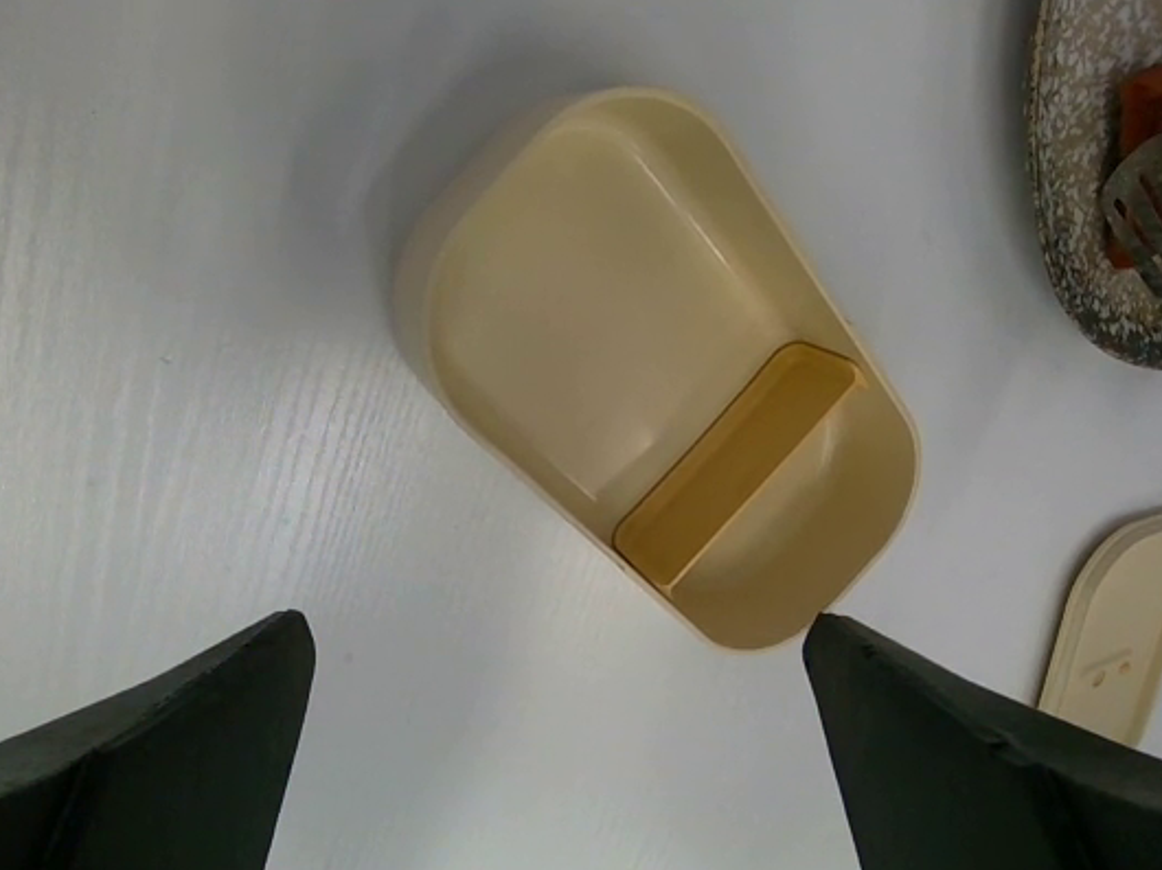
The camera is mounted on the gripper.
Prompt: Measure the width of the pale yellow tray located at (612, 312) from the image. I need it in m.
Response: The pale yellow tray located at (612, 312): about 0.107 m.

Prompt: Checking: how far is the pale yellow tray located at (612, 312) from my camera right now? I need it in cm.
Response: 26.8 cm or so.

